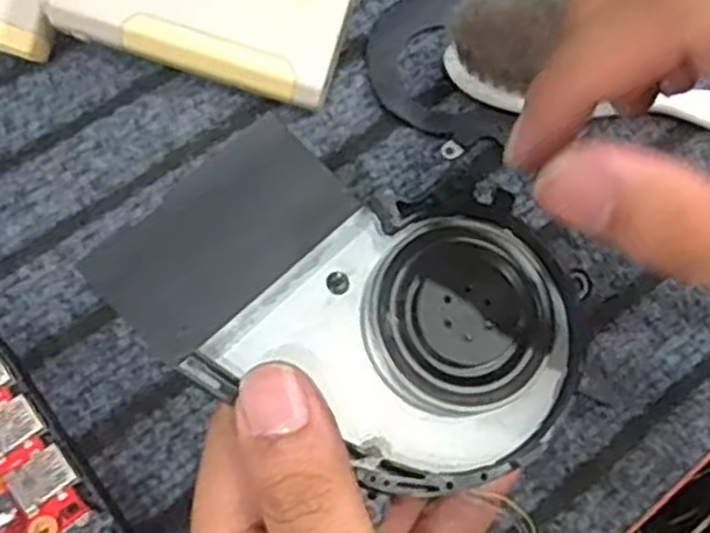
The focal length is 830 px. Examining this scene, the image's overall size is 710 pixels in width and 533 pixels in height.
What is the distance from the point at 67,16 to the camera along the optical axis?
298mm

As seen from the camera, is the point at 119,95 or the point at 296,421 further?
the point at 119,95

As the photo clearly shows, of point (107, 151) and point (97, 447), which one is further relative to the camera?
point (107, 151)

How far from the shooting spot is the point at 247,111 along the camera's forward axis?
0.318 meters

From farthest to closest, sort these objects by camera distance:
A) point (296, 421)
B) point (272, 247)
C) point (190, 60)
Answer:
point (190, 60) → point (272, 247) → point (296, 421)

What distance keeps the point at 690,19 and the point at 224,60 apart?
0.605 ft

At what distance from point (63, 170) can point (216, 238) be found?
0.127m

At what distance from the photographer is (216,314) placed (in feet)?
0.672

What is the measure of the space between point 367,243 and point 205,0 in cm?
13.2

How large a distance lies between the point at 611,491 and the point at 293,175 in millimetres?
146

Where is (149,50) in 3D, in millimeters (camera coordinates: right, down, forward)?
(-74, -78, 302)

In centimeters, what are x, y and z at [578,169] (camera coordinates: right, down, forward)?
(4.5, -1.9, 16.5)

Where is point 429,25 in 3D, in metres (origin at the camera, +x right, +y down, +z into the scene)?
(0.030, -0.098, 0.334)

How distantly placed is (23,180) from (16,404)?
9.2cm

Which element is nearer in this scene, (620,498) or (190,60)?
(620,498)

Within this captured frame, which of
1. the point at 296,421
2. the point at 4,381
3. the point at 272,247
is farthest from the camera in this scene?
the point at 4,381

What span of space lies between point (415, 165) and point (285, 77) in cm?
5.8

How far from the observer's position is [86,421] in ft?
0.890

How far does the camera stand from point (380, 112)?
1.042 feet

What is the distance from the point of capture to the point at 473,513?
0.702ft

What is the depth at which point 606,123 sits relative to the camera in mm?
193

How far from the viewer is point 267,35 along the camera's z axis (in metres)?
0.295

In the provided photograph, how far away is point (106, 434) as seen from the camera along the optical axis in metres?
0.270
